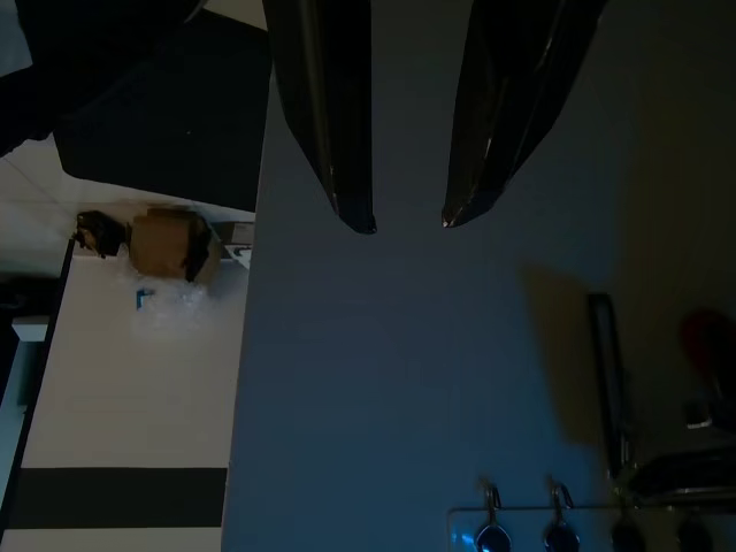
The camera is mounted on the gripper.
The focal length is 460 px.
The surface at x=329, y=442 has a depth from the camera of 0.31 metres.
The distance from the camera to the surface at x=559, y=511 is 0.29 metres.
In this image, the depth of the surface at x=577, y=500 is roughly 0.29 metres.
